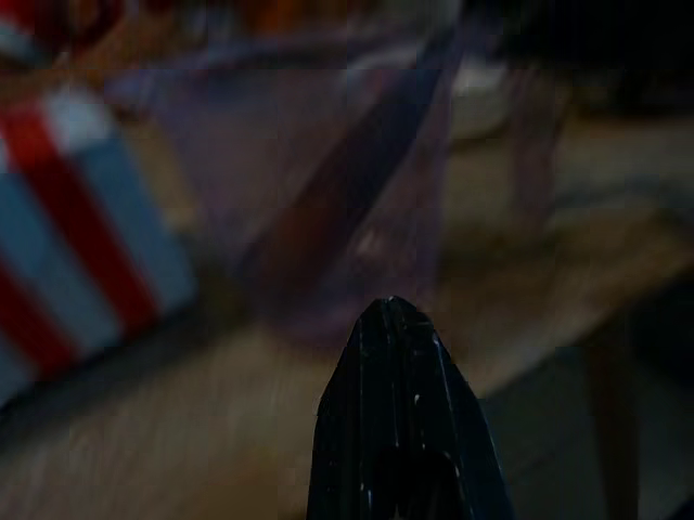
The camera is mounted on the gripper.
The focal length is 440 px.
- For the surface at (652, 232) and the surface at (463, 381), whose distance to the camera is larger?
- The surface at (652, 232)
- Depth estimate for the surface at (249, 467), please. In centimeters, please. Round it.
- 13 cm
- Please compute the straight-line distance between the surface at (488, 372) and the surface at (652, 232). In centimeters, please. Round it.
- 13 cm
- distance camera the surface at (488, 372)
In centimeters, please. Round it.
- 16 cm
- Calculate the distance from the surface at (249, 467) to the surface at (80, 468). In centimeters, please. Round it.
- 6 cm
